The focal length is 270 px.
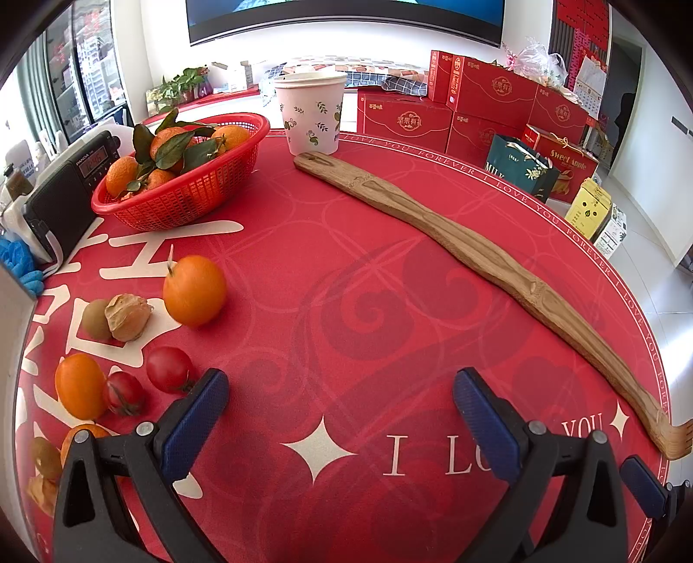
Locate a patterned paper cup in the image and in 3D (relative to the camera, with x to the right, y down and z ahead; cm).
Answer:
(312, 114), at (-2.5, -16.4, 19.8)

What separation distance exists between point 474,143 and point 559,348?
126.2cm

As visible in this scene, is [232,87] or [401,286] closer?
[401,286]

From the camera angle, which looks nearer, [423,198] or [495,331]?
[495,331]

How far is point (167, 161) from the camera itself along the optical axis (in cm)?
14.2

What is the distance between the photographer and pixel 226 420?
0.337 ft

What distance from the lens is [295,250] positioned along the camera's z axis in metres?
0.16

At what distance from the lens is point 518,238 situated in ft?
0.57

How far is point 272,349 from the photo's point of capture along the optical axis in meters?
0.12

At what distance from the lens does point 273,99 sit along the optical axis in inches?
42.42

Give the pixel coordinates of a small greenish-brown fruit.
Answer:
(95, 318)

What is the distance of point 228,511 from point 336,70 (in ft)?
4.91

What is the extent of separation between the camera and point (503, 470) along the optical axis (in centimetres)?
5.8

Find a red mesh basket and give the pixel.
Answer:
(182, 191)

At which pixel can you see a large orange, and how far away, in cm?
(195,289), 11.2 cm

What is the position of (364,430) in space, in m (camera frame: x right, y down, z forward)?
(0.010, 0.057, 0.102)

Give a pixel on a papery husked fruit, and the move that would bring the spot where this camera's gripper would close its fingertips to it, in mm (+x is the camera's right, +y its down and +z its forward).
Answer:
(129,316), offset (-114, -23, -19)

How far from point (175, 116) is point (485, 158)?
133.7cm

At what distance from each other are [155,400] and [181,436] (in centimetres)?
5.9

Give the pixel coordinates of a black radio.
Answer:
(65,195)

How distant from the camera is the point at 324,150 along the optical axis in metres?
0.24

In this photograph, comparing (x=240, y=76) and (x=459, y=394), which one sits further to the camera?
(x=240, y=76)

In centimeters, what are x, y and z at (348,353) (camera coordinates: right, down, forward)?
(0.4, 2.7, 12.3)
